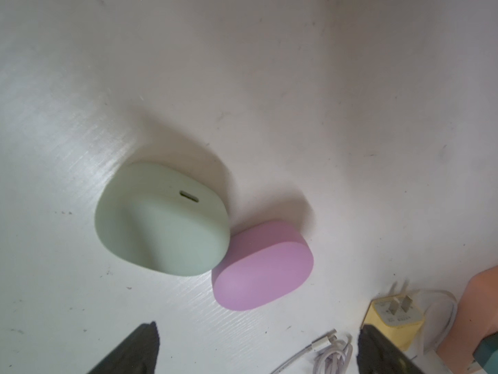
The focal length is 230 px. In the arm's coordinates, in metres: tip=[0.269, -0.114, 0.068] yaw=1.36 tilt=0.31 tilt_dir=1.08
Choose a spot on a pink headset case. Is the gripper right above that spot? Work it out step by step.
Pink headset case: pixel (266, 265)
Going straight down, the gripper lands at: (239, 273)
Offset right in the picture ≈ 0.015 m
Offset up in the picture ≈ 0.001 m
Picture right, in the arm's axes = (cos(yaw), sin(yaw)) = (cos(1.36), sin(1.36)) = (0.209, 0.978)
Picture up, in the arm's axes = (-sin(yaw), cos(yaw)) = (-0.978, 0.209)
Move = offset right × picture right + offset up × picture up = 0.015 × (0.209, 0.978) + 0.001 × (-0.978, 0.209) = (0.002, 0.015) m
Target = tip + move = (0.269, -0.114) + (0.002, 0.015) = (0.271, -0.099) m
Distance to move = √(0.002² + 0.015²) = 0.015 m
Lined up (within 0.02 m)? 0.015 < 0.02, so yes
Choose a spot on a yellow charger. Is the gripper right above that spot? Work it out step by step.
Yellow charger: pixel (394, 316)
Going straight down, the gripper lands at: (239, 273)
Offset right in the picture ≈ 0.134 m
Offset up in the picture ≈ -0.089 m
Picture right, in the arm's axes = (cos(yaw), sin(yaw)) = (cos(1.36), sin(1.36)) = (0.209, 0.978)
Picture up, in the arm's axes = (-sin(yaw), cos(yaw)) = (-0.978, 0.209)
Move = offset right × picture right + offset up × picture up = 0.134 × (0.209, 0.978) + (-0.089) × (-0.978, 0.209) = (0.115, 0.112) m
Target = tip + move = (0.269, -0.114) + (0.115, 0.112) = (0.384, -0.002) m
Distance to move = √(0.115² + 0.112²) = 0.161 m
Lined up (within 0.02 m)? 0.161 ≥ 0.02, so no
